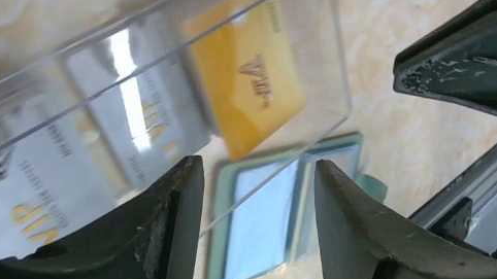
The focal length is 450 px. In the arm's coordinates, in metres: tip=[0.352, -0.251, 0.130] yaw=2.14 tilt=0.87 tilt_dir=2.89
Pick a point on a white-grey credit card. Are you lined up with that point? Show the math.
White-grey credit card: pixel (146, 112)
Going straight down, the gripper lands at: (112, 98)
Gap right in the picture ≈ 0.019 m
Gap up in the picture ≈ -0.012 m
Picture right, in the arm's axes = (cos(yaw), sin(yaw)) = (cos(2.14), sin(2.14)) = (-0.539, 0.842)
Picture up, in the arm's axes = (-sin(yaw), cos(yaw)) = (-0.842, -0.539)
Move = gap right · picture right + gap up · picture up = 0.019 · (-0.539, 0.842) + (-0.012) · (-0.842, -0.539) = (0.000, 0.022) m
Target = tip + move = (0.352, -0.251) + (0.000, 0.022) = (0.352, -0.229) m
Length of the move = √(0.000² + 0.022²) = 0.022 m
Lined up (within 0.02 m)? 0.022 ≥ 0.02, so no
